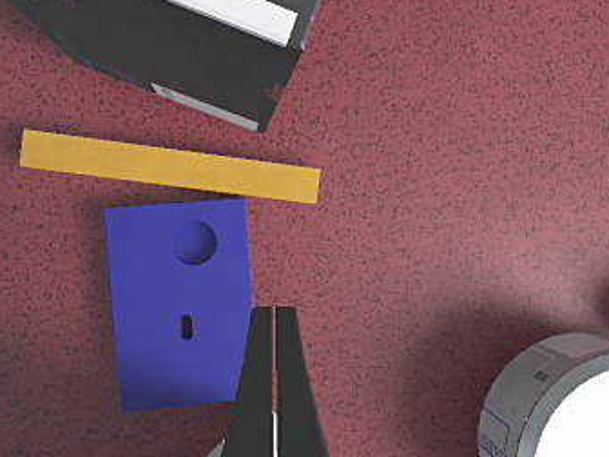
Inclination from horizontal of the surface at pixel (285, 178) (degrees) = 0
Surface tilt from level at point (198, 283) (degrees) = 0
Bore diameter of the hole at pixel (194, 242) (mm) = 17
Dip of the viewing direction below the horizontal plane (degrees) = 81
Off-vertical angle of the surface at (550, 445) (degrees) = 89
